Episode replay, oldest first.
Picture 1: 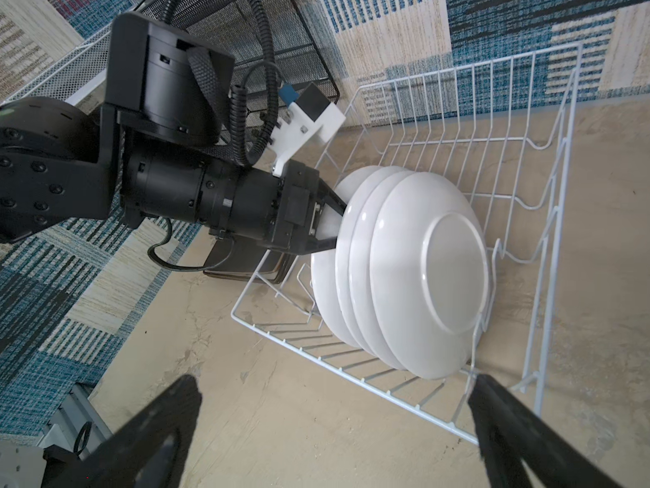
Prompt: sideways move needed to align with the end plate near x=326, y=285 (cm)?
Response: left by 0.7 centimeters

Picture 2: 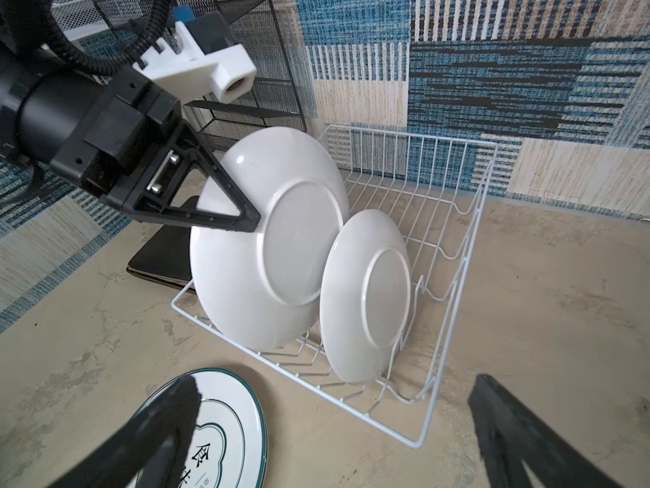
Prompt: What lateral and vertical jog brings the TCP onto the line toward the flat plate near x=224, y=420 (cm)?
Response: left by 14.0 centimeters, then down by 27.8 centimeters

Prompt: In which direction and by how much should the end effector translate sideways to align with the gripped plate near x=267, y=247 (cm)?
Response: left by 5.4 centimeters

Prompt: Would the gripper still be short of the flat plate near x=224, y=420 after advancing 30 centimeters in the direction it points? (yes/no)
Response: no

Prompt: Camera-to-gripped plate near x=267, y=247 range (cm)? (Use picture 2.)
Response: 23.7 centimeters

